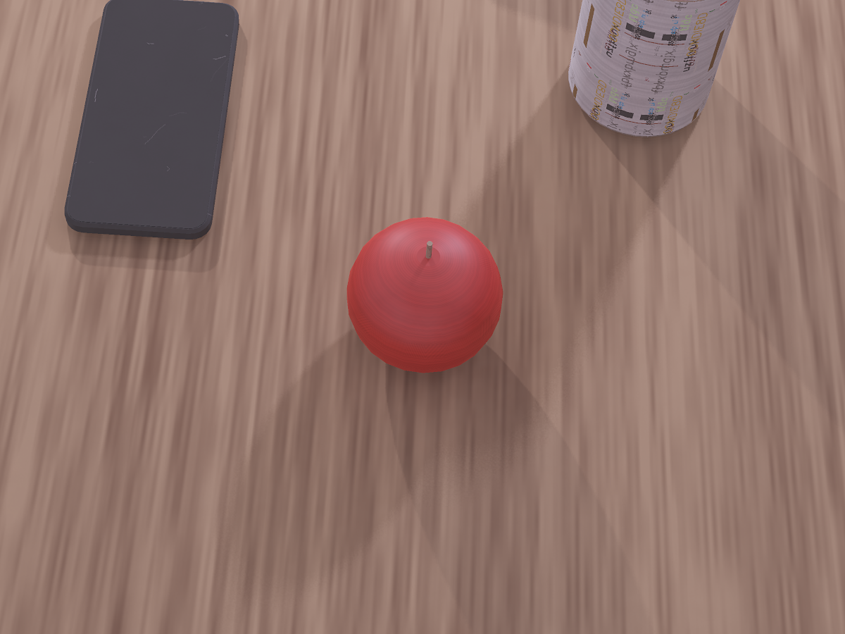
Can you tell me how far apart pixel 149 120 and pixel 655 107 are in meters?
0.25

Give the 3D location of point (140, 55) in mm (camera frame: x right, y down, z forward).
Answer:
(-145, -135, 802)

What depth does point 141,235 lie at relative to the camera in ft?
2.47

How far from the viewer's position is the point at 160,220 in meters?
0.75

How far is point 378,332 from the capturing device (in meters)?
0.69

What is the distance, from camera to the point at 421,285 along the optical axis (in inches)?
26.56

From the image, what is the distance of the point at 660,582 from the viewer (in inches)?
26.70

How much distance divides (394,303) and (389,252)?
0.02 metres

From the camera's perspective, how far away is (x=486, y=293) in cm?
68.6

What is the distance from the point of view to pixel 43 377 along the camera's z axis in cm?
71.4

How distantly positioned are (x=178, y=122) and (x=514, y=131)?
171mm

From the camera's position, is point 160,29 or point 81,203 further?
point 160,29

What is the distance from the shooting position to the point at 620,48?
0.75 m

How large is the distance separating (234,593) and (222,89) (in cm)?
26.7

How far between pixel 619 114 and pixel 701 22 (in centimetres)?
7.6

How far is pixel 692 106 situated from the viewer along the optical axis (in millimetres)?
788

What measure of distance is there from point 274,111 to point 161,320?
0.13 meters

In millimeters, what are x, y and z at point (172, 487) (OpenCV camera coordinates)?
(-111, 75, 690)

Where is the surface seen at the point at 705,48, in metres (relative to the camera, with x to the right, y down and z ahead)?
(0.135, -0.128, 0.746)

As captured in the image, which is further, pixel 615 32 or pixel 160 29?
pixel 160 29
